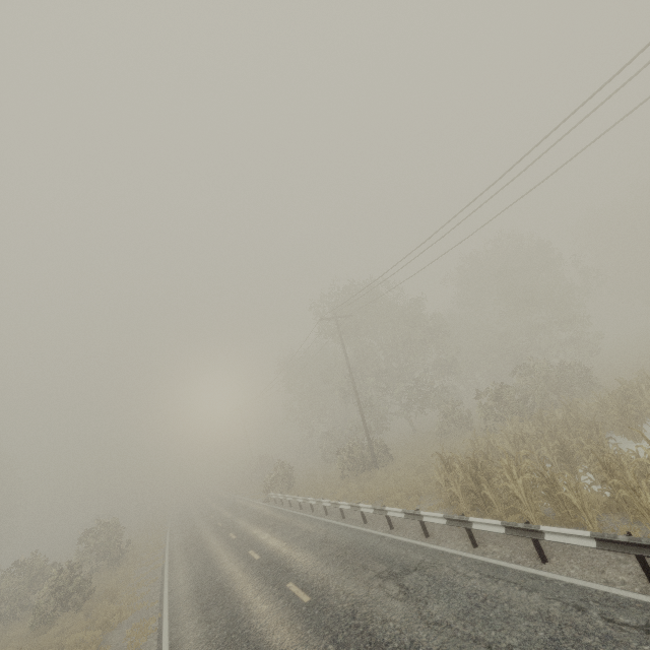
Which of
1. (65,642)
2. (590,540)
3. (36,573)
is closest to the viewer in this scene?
(590,540)

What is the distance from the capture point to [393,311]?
3484 centimetres

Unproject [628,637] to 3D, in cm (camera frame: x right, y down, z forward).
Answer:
(447, 460, 479)

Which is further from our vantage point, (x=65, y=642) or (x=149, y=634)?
(x=65, y=642)

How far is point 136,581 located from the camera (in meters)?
18.5

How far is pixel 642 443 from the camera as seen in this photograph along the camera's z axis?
12.4 meters

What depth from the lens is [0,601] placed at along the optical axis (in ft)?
63.2

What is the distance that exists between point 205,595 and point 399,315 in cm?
2806

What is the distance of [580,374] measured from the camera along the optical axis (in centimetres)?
2277

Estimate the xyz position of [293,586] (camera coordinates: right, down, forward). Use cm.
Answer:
(-100, 814, 1012)

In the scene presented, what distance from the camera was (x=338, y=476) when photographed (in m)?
25.5

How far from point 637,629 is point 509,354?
31.3m

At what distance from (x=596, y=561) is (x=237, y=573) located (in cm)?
1220

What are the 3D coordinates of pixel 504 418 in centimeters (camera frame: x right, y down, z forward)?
(1139, 597, 2066)

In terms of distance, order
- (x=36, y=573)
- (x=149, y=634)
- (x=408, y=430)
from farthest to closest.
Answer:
(x=408, y=430), (x=36, y=573), (x=149, y=634)

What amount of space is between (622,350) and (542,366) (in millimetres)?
24230

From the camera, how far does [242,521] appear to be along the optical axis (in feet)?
73.4

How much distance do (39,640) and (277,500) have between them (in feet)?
50.2
